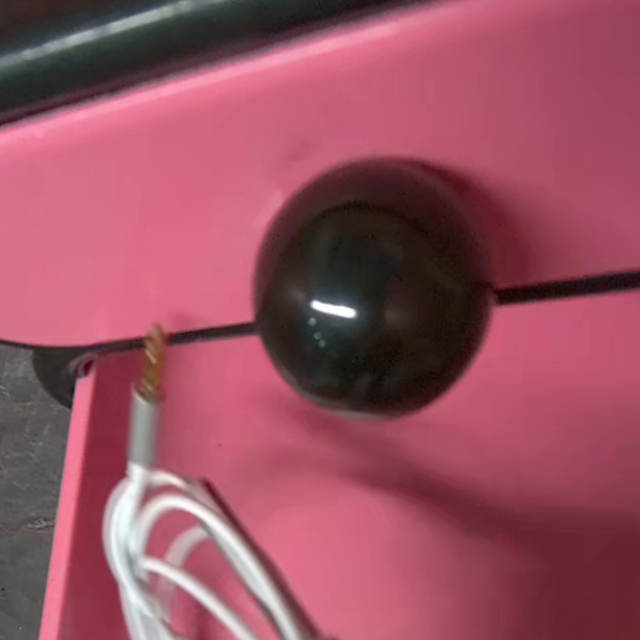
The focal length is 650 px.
Does the round black knob near [374, 291] have a width larger than 4.1 centimeters?

No

Tell me the distance from the viewpoint to the round black knob near [374, 291].

7.3 centimeters

